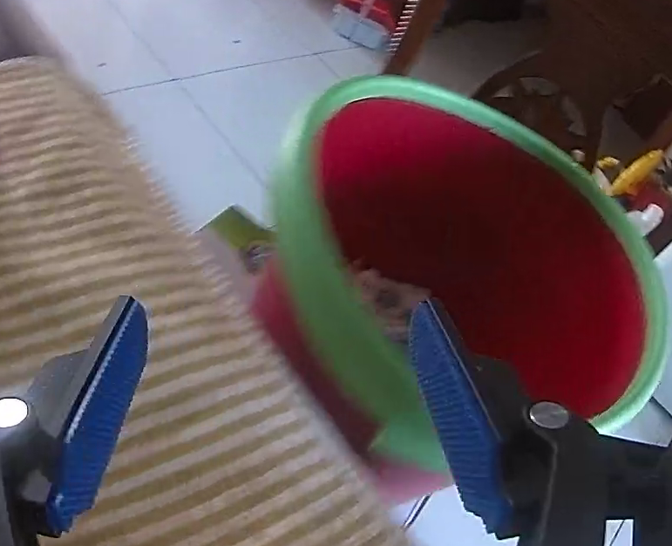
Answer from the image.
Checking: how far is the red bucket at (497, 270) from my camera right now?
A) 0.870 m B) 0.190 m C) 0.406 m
C
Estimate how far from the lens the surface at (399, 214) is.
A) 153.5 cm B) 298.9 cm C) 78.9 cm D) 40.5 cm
D
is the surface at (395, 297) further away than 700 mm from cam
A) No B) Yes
A
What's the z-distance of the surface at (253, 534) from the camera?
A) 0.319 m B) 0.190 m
B
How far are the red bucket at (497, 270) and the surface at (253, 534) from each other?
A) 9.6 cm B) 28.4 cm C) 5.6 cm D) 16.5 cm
B
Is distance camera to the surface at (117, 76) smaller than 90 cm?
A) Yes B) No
B
